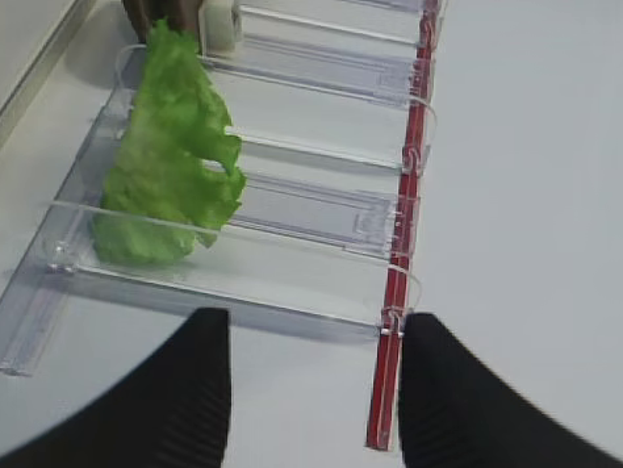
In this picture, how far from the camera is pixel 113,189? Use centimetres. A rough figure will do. 31 centimetres
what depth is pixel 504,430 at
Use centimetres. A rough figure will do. 8 centimetres
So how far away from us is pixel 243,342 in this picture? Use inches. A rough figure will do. 12 inches
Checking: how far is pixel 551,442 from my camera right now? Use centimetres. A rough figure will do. 8 centimetres
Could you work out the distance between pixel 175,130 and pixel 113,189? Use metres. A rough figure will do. 0.05 metres
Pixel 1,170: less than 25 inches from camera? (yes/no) yes
